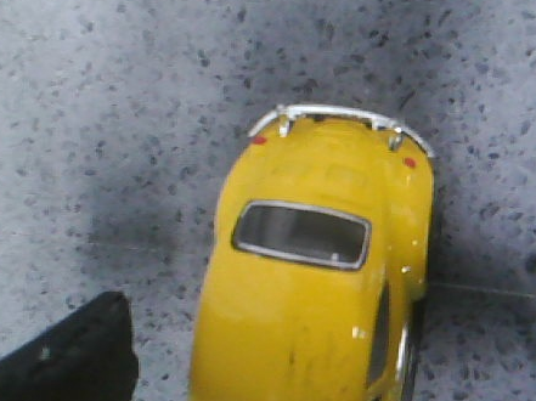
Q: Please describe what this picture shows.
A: The picture shows a yellow toy car with silver-coloured trim on a speckled grey surface, with a blurry dark shape at the lower left edge.
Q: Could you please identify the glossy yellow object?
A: It is a toy car.
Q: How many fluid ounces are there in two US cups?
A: There are 16 US fluid ounces in two US cups.
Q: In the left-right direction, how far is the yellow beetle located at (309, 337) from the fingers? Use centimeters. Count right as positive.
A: -0.4
